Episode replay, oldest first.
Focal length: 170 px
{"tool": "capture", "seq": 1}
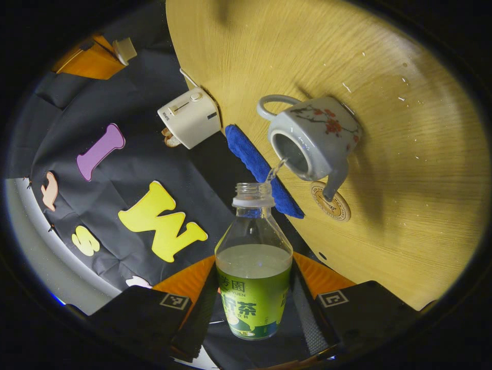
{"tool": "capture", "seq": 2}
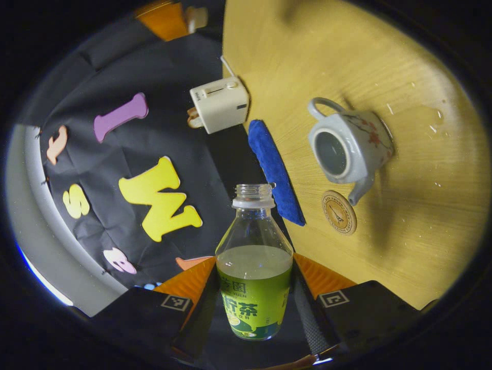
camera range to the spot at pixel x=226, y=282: 9.5 cm.
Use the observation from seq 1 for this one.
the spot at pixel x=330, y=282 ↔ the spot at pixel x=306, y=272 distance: 2.0 cm.
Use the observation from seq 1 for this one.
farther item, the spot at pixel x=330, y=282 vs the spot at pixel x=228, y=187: The spot at pixel x=228, y=187.
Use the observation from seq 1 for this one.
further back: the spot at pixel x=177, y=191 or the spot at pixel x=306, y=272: The spot at pixel x=177, y=191.
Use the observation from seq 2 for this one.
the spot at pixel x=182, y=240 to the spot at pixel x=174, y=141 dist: 46.5 cm.
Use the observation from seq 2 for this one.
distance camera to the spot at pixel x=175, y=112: 54.1 cm.
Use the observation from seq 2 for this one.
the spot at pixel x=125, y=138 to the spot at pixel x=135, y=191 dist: 25.7 cm.
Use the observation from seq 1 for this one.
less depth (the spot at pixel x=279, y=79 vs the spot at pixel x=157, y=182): The spot at pixel x=279, y=79.
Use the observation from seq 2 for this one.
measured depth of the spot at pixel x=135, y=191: 57.1 cm.
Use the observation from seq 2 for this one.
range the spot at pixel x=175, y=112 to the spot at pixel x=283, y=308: 69.8 cm.
